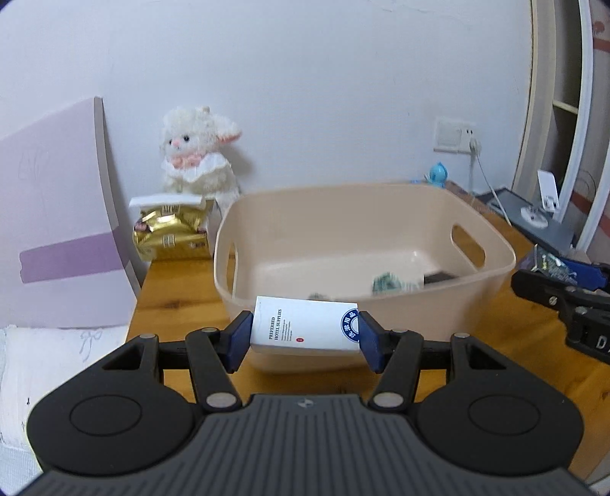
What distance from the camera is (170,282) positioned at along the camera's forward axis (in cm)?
39.1

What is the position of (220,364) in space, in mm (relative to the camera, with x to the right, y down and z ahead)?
(-26, 34, 77)

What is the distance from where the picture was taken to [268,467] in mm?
40

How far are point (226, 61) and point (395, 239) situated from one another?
0.47 m

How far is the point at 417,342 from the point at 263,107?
569mm

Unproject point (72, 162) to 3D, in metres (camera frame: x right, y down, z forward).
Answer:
(-0.492, -0.180, 0.426)

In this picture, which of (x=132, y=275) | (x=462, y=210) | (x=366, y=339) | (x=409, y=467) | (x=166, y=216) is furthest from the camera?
(x=132, y=275)

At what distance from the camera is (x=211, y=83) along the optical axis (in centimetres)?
48.5

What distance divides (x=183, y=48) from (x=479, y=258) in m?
0.68

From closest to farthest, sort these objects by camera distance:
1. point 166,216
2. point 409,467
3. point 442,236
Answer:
1. point 409,467
2. point 442,236
3. point 166,216

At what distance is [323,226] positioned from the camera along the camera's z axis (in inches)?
15.55

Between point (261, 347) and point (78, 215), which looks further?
point (78, 215)

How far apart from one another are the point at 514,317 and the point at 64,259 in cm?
88.6

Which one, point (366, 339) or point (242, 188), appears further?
point (242, 188)

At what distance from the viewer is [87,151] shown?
1.407ft

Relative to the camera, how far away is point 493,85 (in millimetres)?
584

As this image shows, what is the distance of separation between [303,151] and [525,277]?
0.55 m

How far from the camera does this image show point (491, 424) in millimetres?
43

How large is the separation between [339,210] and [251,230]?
0.12 m

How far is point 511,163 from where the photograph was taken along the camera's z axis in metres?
0.75

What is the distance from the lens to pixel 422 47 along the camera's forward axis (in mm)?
510

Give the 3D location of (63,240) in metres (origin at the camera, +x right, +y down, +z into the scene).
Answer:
(-0.560, -0.017, 0.476)
